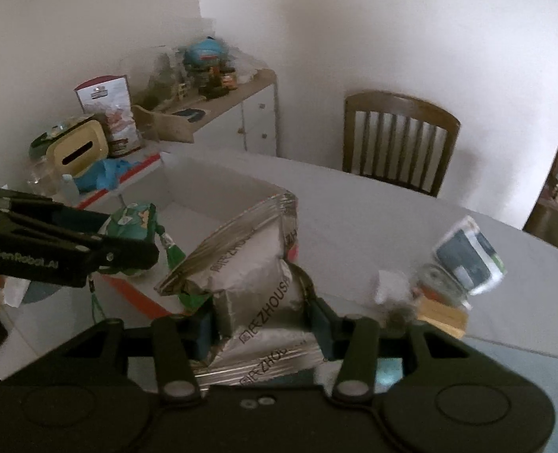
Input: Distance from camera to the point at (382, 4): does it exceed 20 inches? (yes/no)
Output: Yes.
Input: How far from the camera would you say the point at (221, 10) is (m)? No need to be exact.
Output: Approx. 1.00 metres.
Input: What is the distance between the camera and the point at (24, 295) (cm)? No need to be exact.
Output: Approx. 36 centimetres.
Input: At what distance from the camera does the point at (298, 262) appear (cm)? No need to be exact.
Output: Approx. 41 centimetres.
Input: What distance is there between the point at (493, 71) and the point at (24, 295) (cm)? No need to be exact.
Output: Approx. 147 centimetres.
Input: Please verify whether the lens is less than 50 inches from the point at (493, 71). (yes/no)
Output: Yes.
